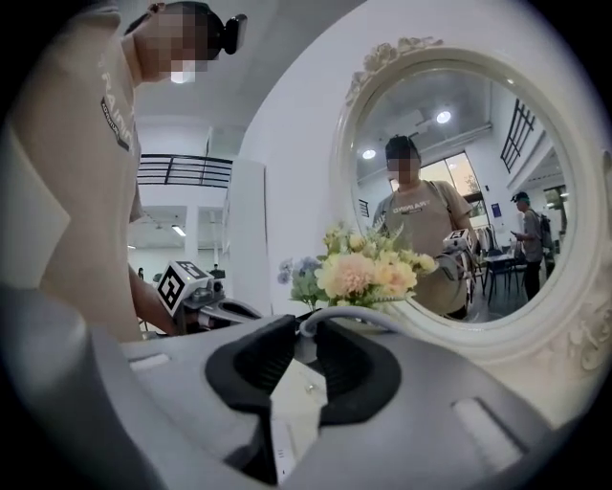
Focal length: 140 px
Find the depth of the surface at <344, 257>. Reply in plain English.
It's about 9.0 in away.
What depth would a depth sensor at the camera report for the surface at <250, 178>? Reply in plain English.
I'd estimate 39.9 in.
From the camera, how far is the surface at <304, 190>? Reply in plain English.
22.6 in, roughly.
